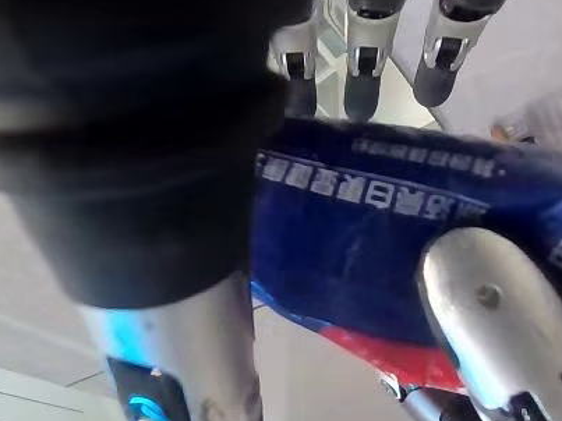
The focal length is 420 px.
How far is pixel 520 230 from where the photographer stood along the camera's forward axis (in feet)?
0.239

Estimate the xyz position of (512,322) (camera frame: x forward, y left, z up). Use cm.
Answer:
(6.3, -3.5, -1.7)

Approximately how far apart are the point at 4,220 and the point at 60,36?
77.9 cm

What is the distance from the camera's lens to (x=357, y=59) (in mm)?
151

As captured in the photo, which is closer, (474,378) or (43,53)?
(43,53)

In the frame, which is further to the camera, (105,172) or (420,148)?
(420,148)

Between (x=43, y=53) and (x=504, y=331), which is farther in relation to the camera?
(x=504, y=331)

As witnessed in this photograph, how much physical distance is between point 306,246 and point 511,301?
3.9cm

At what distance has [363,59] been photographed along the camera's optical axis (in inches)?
5.95

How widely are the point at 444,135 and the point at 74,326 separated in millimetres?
1063

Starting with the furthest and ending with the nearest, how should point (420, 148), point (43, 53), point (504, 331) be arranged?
point (420, 148)
point (504, 331)
point (43, 53)

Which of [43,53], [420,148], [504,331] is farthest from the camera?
[420,148]

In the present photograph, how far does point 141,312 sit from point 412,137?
0.212 feet

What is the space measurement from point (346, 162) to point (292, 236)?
19 mm

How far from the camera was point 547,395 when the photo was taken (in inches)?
2.32

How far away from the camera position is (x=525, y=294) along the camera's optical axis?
0.064 metres

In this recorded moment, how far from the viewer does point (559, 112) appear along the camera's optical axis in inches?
22.47

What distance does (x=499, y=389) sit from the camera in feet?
0.201

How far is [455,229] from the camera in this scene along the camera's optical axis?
75 millimetres

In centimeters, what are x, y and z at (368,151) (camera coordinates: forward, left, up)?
(8.8, -1.8, 1.2)

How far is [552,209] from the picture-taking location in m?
0.070

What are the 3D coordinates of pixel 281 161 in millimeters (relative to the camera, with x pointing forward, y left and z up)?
(94, 0, 11)
